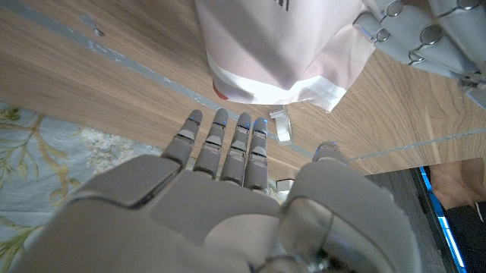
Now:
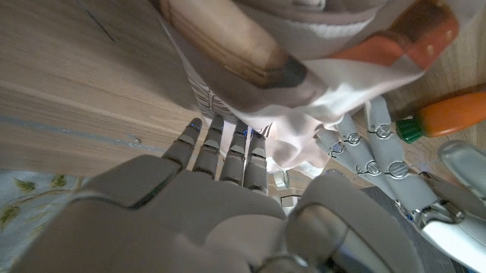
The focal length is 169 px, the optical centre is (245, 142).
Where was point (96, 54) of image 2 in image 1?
out of view
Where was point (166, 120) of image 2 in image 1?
out of view
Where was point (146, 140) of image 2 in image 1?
[111, 37]
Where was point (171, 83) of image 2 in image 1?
out of view
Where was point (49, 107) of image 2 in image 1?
out of view
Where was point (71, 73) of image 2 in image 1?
out of view
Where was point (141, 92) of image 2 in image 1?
out of view
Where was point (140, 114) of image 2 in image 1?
out of view
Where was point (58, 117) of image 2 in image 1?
out of view
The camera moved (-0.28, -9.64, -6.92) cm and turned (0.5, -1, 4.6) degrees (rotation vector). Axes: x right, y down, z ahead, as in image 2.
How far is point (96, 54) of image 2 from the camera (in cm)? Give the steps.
In image 1: out of view, so can't triangulate
Estimated depth ≈ 13.9 cm
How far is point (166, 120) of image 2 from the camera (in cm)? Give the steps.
In image 1: out of view, so can't triangulate
Estimated depth ≈ 22.5 cm
